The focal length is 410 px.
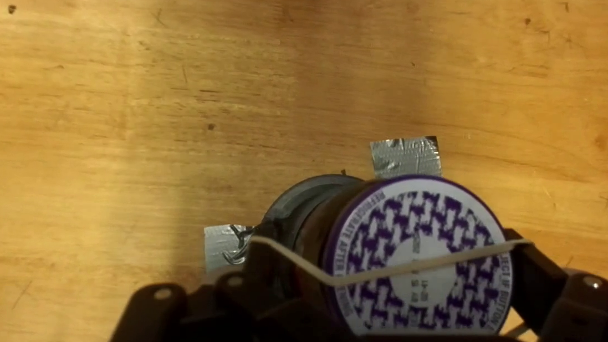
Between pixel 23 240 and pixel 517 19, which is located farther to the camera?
pixel 517 19

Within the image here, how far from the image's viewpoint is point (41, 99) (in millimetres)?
252

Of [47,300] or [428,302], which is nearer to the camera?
[428,302]

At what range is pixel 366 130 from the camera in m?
0.278

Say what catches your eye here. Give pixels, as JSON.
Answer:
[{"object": "pale rubber band", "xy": [393, 270]}]

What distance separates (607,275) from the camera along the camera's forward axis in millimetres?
288

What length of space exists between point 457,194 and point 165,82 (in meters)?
0.198

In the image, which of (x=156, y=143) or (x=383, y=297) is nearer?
(x=383, y=297)

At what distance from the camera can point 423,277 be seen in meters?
0.133

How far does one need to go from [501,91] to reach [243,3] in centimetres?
19.3

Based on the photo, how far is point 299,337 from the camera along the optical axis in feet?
0.274

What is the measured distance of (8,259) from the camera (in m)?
0.238

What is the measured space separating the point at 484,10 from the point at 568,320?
27.3 cm

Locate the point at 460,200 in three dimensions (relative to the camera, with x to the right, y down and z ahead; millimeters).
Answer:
(55, 11, 142)

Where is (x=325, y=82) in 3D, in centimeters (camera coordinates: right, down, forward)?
(1.5, -6.0, 27.8)

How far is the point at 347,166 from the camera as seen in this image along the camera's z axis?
0.893ft

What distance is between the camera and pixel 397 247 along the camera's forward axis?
5.30 inches

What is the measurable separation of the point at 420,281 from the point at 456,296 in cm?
1.4
